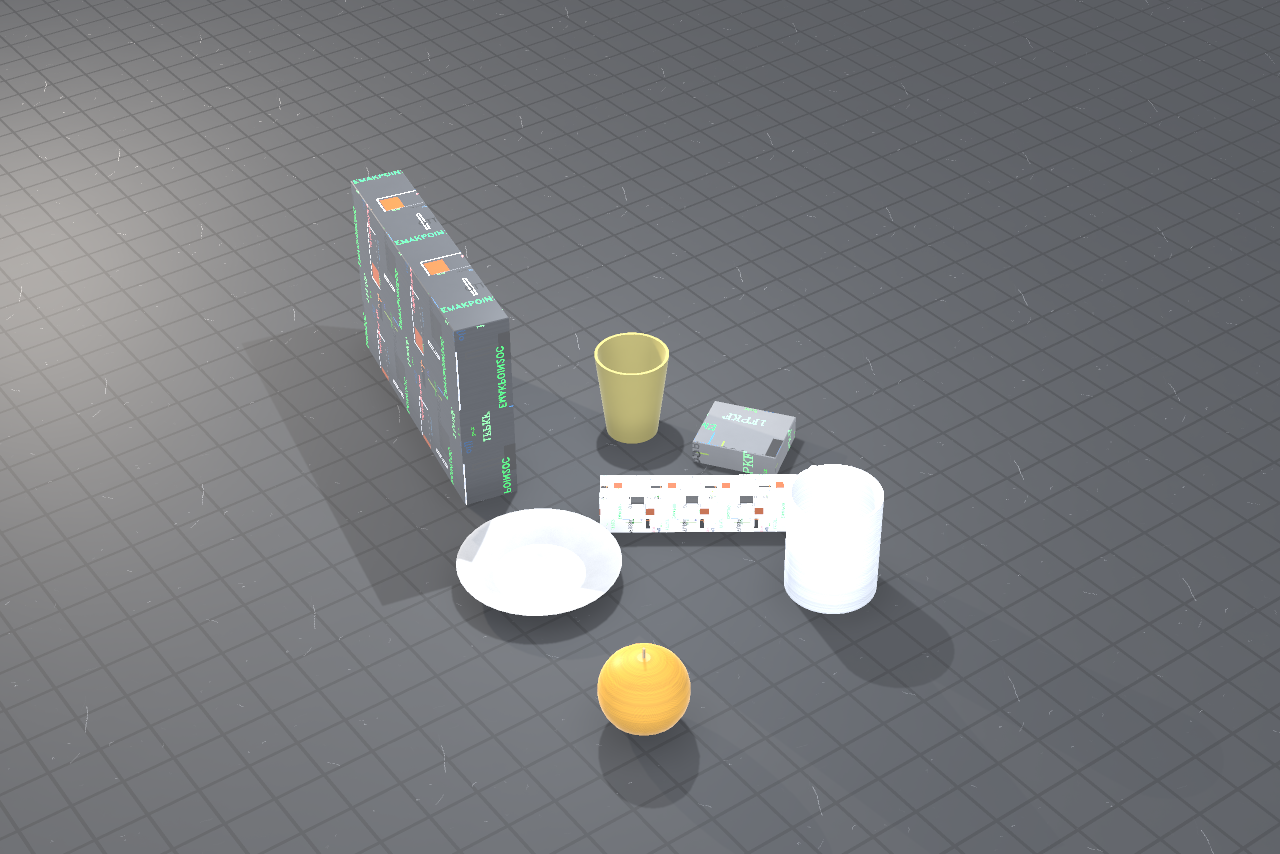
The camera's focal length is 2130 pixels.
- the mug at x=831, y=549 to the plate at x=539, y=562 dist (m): 0.29
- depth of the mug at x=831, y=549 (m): 1.93
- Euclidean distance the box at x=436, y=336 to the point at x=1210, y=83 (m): 1.28
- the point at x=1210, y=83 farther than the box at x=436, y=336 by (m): 0.77
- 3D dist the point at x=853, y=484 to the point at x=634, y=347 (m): 0.32
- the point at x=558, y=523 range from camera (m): 2.07
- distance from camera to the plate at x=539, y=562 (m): 2.04
